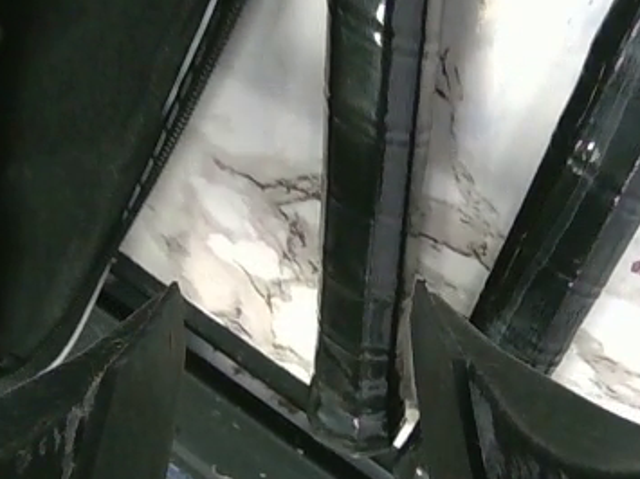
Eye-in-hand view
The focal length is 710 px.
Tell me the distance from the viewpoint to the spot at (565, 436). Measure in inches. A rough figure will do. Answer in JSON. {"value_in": 3}
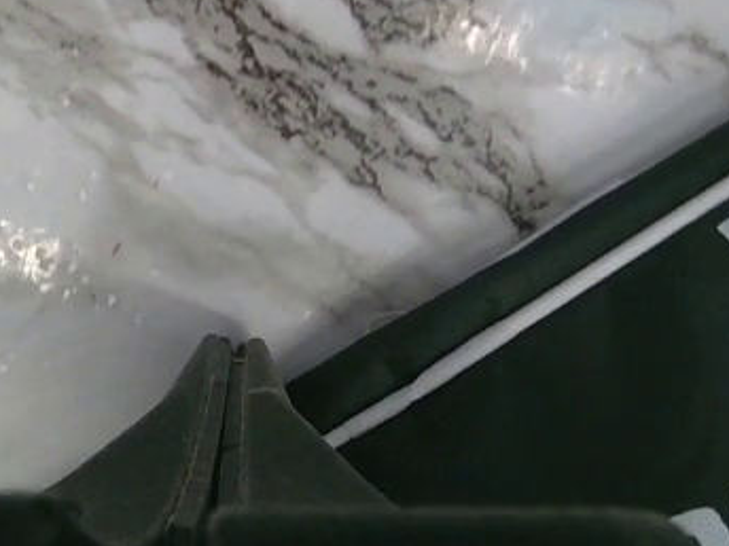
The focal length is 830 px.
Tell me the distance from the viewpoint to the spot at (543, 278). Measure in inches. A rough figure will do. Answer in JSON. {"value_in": 6}
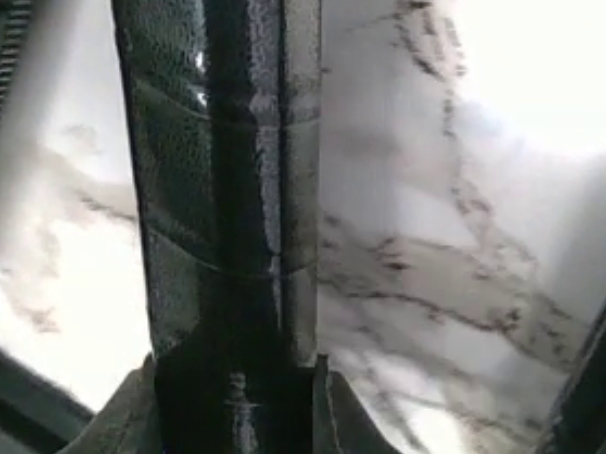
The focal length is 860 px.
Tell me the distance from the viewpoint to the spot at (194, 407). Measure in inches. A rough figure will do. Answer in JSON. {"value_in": 5}
